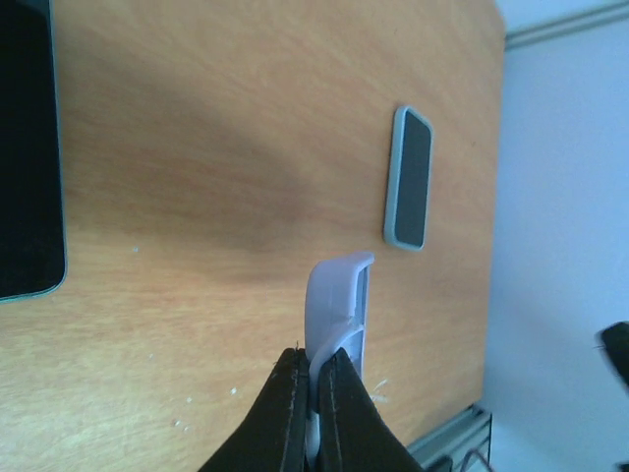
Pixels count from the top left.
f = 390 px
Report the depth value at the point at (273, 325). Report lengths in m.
Around 0.286 m
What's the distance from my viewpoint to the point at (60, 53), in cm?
Around 17.7 cm
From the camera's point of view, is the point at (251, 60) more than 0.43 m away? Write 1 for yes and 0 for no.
0
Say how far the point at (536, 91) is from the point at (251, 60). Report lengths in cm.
Around 66.5 cm
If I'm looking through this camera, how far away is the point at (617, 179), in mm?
Around 622 mm
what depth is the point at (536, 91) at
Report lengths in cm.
Around 71.6 cm
